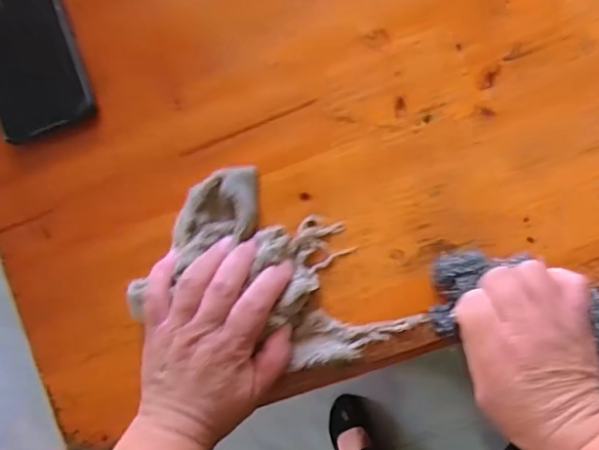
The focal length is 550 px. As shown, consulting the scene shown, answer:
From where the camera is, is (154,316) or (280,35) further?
(280,35)

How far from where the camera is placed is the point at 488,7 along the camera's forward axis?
40.3 centimetres

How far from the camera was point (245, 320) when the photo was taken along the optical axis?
1.230ft

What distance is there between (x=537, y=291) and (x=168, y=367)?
0.251m

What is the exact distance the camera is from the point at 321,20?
1.419 ft

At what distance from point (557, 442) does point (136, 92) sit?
0.393m

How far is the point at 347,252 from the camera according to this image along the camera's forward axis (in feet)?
1.339

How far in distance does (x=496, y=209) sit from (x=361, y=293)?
11.6 cm

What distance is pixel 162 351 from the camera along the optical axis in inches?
15.20

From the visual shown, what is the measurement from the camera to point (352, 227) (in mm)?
408

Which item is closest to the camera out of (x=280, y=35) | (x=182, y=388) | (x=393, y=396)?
(x=182, y=388)

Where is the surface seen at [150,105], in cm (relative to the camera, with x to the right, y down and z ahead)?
(-11.0, -8.8, 45.7)

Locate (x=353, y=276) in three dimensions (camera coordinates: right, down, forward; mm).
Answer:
(41, 39, 402)

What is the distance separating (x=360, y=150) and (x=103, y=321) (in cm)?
24.7

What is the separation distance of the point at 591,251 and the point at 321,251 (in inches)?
7.68

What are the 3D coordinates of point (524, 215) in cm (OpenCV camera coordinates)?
(16.3, -0.7, 38.0)

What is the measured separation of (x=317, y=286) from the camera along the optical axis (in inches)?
15.93

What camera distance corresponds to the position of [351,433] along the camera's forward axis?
3.422ft

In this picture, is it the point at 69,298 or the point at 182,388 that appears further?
the point at 69,298

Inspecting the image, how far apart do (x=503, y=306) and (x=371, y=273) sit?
107 millimetres

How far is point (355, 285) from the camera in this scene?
40.0 cm

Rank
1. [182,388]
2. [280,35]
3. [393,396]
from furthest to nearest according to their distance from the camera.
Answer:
[393,396] > [280,35] > [182,388]
